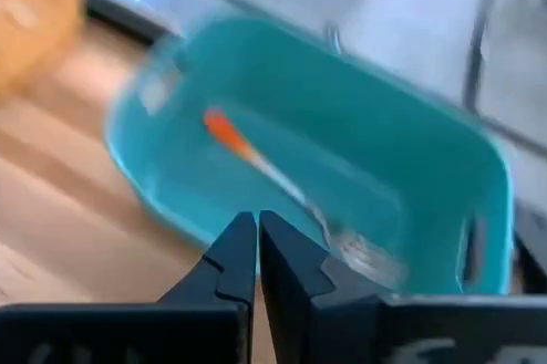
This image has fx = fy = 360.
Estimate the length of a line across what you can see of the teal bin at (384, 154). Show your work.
Physical size ≈ 21.7 cm
Edges: (115, 105), (512, 195)
Apparent size = √((512 - 115)² + (195 - 105)²) = 407 px
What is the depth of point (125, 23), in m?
0.30
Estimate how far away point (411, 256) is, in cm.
23.5
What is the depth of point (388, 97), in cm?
23.3
